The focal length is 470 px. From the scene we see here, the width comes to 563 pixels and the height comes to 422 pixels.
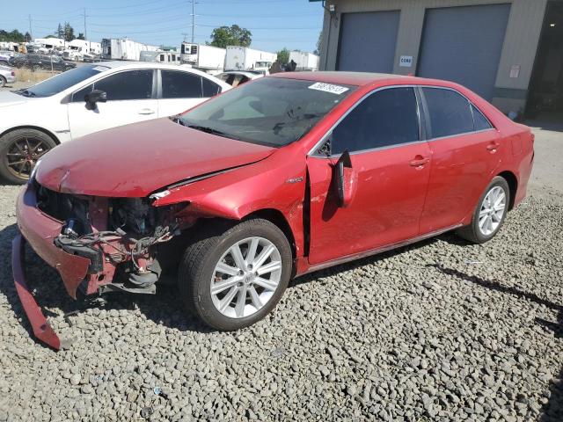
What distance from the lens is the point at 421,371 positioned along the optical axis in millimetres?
2848

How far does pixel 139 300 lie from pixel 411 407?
195 centimetres

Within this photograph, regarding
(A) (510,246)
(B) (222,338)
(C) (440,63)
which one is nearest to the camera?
(B) (222,338)

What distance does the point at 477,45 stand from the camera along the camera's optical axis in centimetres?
1758

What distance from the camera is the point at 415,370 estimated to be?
285 centimetres

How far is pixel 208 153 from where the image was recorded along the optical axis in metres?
3.11

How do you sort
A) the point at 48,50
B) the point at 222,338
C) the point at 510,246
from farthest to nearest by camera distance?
the point at 48,50, the point at 510,246, the point at 222,338

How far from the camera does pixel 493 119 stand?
4.66m

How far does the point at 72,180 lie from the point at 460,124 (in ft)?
10.8

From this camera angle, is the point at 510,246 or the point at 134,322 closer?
the point at 134,322

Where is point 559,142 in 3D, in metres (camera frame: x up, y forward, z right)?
(1.85, 12.75, 7.51)

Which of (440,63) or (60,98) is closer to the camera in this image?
(60,98)

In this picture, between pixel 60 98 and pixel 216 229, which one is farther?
pixel 60 98

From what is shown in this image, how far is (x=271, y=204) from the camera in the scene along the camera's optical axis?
299 cm

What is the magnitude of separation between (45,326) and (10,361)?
10.0 inches

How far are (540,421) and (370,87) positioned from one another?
2486mm

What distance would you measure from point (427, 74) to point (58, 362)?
1928 centimetres

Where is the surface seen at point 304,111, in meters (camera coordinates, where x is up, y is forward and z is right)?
(0.76, 3.60, 0.18)

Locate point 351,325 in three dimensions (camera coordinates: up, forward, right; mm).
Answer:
(-794, 3260, 484)

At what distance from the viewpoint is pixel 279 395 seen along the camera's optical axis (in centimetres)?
258

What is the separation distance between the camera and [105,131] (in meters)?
3.93

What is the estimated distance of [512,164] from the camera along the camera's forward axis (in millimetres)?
4809

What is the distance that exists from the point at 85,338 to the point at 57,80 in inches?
189
